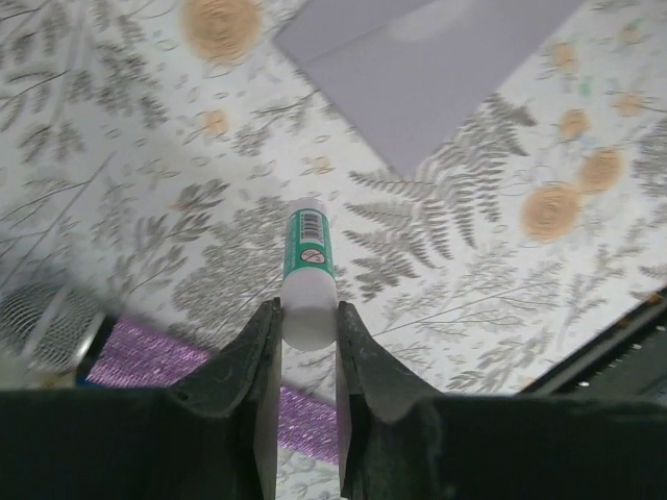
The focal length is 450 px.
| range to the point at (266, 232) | 28 cm |
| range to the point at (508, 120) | 28 cm |
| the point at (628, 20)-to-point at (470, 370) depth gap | 7 cm |
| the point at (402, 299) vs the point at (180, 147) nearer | The point at (180, 147) |
